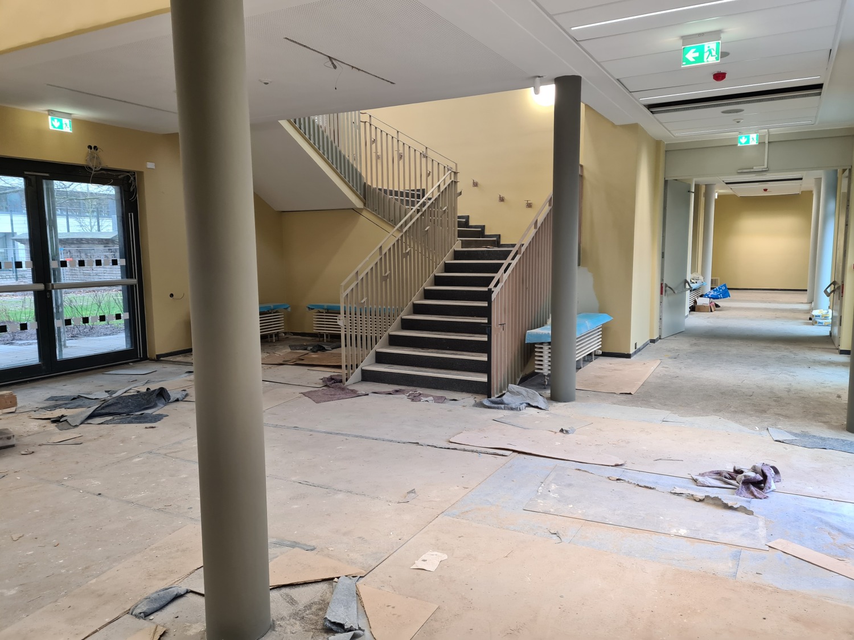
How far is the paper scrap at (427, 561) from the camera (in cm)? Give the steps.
Edge pixels: (411, 567), (447, 556)
Physical size ≈ 19.0 cm
Size in the image = √((447 − 411)² + (567 − 556)²) = 38 px
Focal length ≈ 640 px
Depth = focal length × physical size ÷ size in the image = 640 × 19.0 ÷ 38 = 320.0 cm
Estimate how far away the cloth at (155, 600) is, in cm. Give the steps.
Edge pixels: (131, 615), (182, 587)
Physical size ≈ 26.1 cm
Size in the image = √((182 − 131)² + (615 − 587)²) = 58 px
Depth = focal length × physical size ÷ size in the image = 640 × 26.1 ÷ 58 = 288.0 cm
